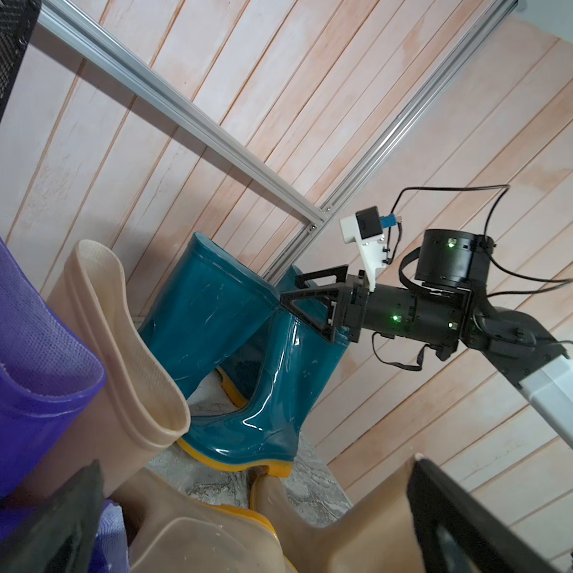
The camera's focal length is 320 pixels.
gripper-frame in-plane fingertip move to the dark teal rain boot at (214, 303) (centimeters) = 6 left and 12 down
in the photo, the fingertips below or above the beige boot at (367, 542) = above
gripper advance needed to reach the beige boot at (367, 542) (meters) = 0.16
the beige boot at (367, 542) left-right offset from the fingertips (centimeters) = 13 right
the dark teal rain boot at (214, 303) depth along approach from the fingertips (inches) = 12
